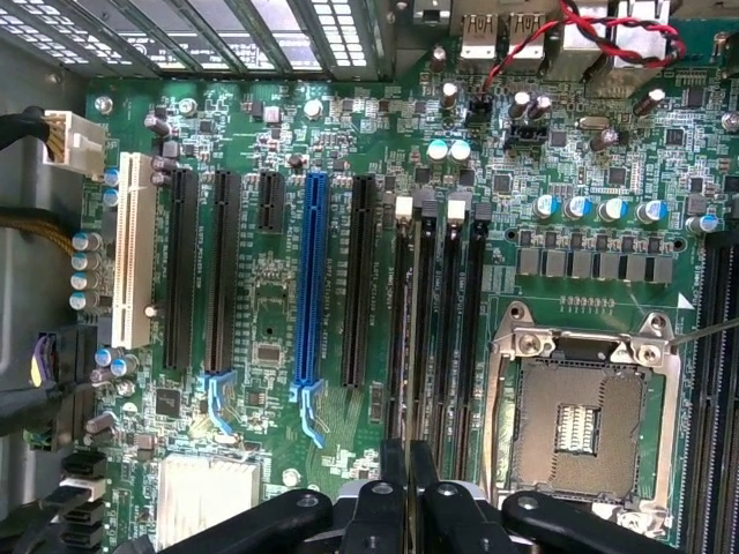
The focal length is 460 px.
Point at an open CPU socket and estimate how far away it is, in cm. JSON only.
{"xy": [577, 421], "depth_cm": 19.0}
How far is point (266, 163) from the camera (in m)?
0.20
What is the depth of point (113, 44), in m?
0.18
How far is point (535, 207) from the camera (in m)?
0.19
